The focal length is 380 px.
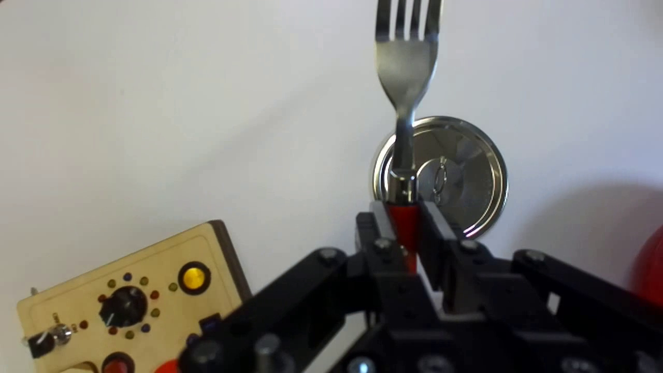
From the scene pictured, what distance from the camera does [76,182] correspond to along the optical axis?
31.2 centimetres

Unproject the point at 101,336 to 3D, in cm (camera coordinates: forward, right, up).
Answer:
(27.1, -16.4, -10.7)

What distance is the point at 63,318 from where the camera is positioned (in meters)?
0.274

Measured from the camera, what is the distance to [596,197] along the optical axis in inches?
11.23

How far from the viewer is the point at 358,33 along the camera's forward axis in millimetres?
307

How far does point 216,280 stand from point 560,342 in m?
0.233

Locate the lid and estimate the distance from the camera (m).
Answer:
(466, 176), 0.287 m

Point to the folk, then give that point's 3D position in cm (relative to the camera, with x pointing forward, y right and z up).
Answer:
[406,70], at (15.8, 3.1, 4.9)

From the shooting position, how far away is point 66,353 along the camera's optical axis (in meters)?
0.271

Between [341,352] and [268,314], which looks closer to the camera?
[268,314]

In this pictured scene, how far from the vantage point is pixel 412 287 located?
0.100 m

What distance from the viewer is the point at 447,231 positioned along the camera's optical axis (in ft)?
0.471

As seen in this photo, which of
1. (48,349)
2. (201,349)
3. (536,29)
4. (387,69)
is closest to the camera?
(201,349)

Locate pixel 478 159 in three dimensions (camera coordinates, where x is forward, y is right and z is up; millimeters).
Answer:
(288, 111, 21)

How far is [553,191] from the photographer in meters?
0.287

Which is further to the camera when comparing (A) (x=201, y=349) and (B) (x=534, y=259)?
(B) (x=534, y=259)

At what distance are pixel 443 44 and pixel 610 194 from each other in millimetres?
170

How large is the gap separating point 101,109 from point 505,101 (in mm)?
327

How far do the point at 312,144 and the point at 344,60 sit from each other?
0.073 metres
